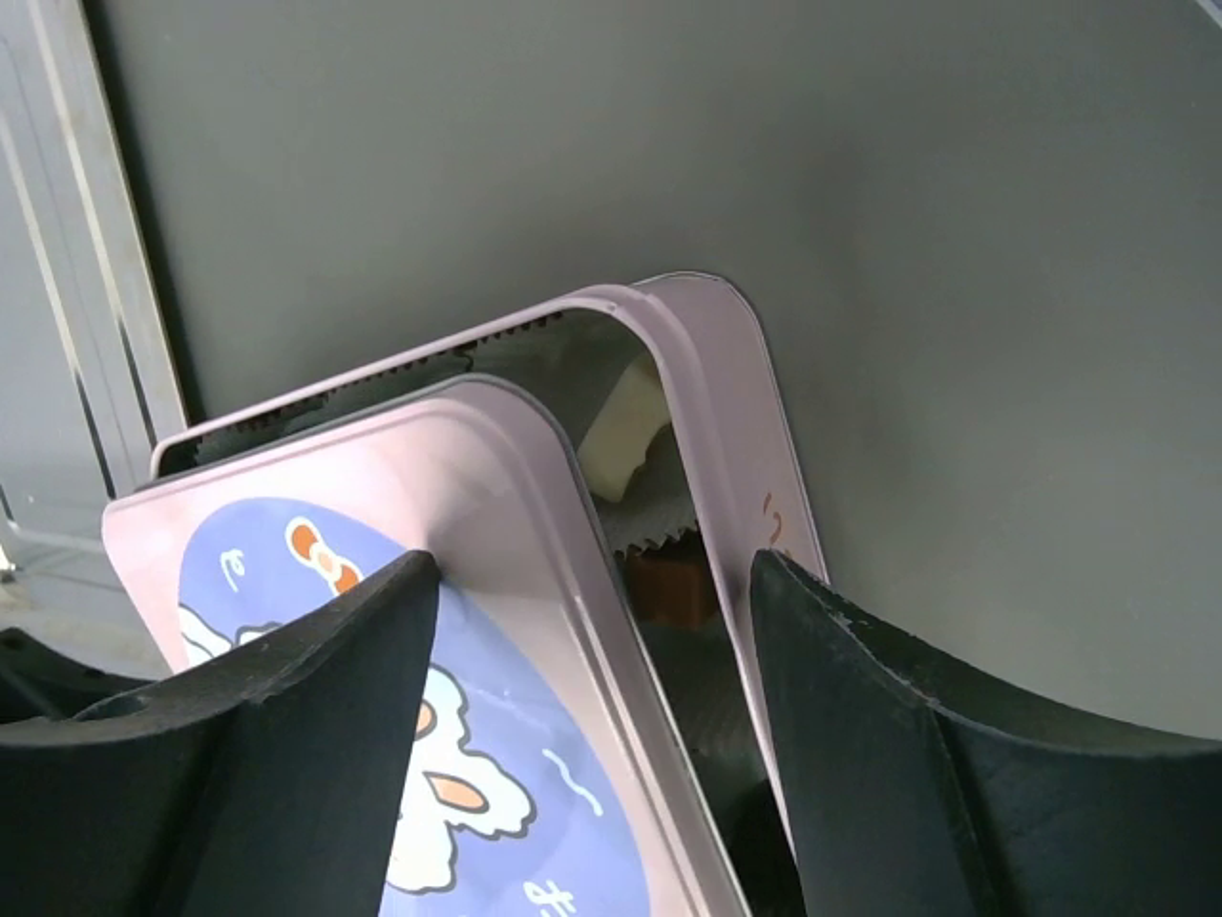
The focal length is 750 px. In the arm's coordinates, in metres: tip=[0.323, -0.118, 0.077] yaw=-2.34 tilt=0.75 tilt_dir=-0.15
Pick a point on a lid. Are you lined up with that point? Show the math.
Lid: pixel (554, 801)
Spot straight below the gripper: (592, 566)
Offset right in the image ≈ -0.001 m
Offset up in the image ≈ -0.049 m
Image right, in the arm's axes = (cos(yaw), sin(yaw)) = (cos(-2.34), sin(-2.34)) = (-0.696, -0.718)
Image up, in the arm's axes = (-sin(yaw), cos(yaw)) = (0.718, -0.696)
Move = offset right × image right + offset up × image up = -0.001 × (-0.696, -0.718) + (-0.049) × (0.718, -0.696) = (-0.034, 0.035) m
Goal = tip + move = (0.323, -0.118) + (-0.034, 0.035) = (0.289, -0.083) m
Distance to move = √((-0.034)² + 0.035²) = 0.049 m
Lined up (within 0.02 m)? 0.049 ≥ 0.02, so no
